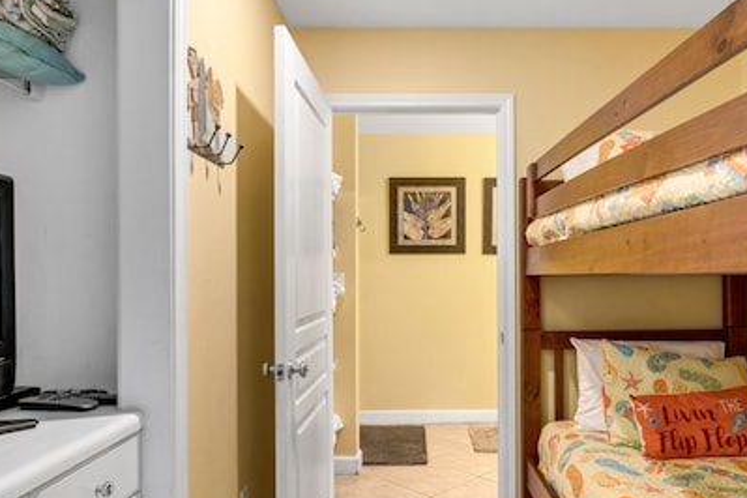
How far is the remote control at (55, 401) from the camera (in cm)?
131.7
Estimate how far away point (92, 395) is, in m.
1.41
